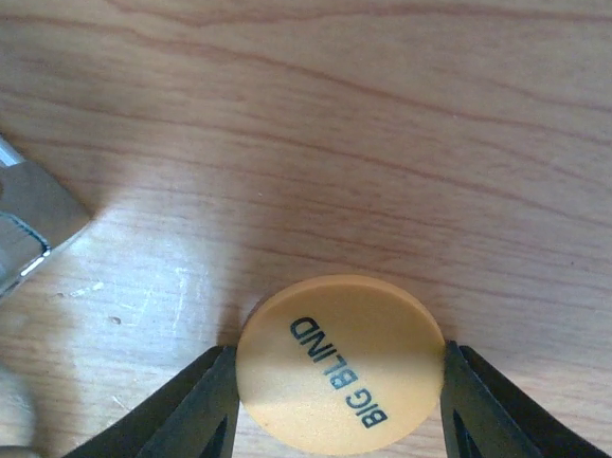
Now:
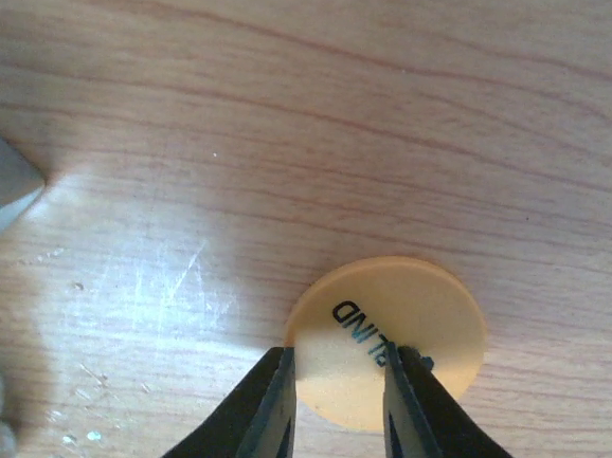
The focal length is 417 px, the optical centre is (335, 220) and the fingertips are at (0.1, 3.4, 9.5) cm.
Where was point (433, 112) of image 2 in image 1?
[482, 157]
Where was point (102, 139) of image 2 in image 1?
[149, 176]
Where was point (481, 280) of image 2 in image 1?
[520, 323]
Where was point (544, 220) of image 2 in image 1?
[589, 265]
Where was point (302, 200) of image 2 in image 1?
[345, 241]
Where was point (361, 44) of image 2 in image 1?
[414, 90]
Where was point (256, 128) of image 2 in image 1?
[304, 169]
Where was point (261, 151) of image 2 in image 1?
[307, 192]
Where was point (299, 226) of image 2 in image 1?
[337, 267]
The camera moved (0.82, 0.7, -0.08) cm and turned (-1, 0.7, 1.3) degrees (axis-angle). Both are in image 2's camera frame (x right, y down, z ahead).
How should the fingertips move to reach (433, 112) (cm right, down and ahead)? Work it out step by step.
Same point in image 1: (482, 157)
Lens distortion: small
Corrected for the turn = (482, 157) rotated by (1, -0.7, -1.3) degrees = (475, 147)
Disparity in x = 475 − 433 = 42 px
Pixels from centre = 475 − 335 = 140 px
Depth = (focal length × move right − pixels from centre × move ahead) / disparity = (417 × 0.82 − 140 × (-0.08)) / 42 = (341.94 − (-11.2)) / 42 = 353.14 / 42 = 8.4 cm
Right of the camera = (x − centre x) × depth / focal length = (433 − 335) × 8.4 / 417 = 2.0 cm
Down from the camera = (y − centre y) × depth / focal length = (112 − 220) × 8.4 / 417 = -2.2 cm
From the fingertips = (right, down, depth) − fingertips = (2.0, -2.2, 8.4) − (0.1, 3.4, 9.5) = (1.9, -5.6, -1.1) cm
If I closed now, would that point be between the fingertips? no
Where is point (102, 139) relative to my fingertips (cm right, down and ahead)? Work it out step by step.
Same point in image 1: (149, 176)
Lens distortion: small
Corrected for the turn = (149, 176) rotated by (1, -0.7, -1.3) degrees = (141, 173)
Disparity in x = 141 − 102 = 39 px
Pixels from centre = 141 − 335 = -194 px
Depth = (focal length × move right − pixels from centre × move ahead) / disparity = (417 × 0.82 − (-194) × (-0.08)) / 39 = (341.94 − 15.52) / 39 = 326.42 / 39 = 8.4 cm
Right of the camera = (x − centre x) × depth / focal length = (102 − 335) × 8.4 / 417 = -4.7 cm
Down from the camera = (y − centre y) × depth / focal length = (139 − 220) × 8.4 / 417 = -1.6 cm
From the fingertips = (right, down, depth) − fingertips = (-4.7, -1.6, 8.4) − (0.1, 3.4, 9.5) = (-4.8, -5.0, -1.1) cm
If I closed now, would that point be between the fingertips? no
